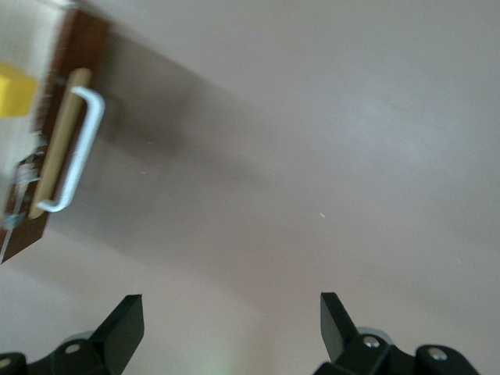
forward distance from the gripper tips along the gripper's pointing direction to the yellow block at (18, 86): 20.5 cm
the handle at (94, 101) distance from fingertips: 30.4 cm
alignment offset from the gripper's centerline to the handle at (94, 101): Left: 17.2 cm, then up: 14.0 cm
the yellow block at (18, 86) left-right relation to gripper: Left
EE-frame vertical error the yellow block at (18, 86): Up: 15.6 cm
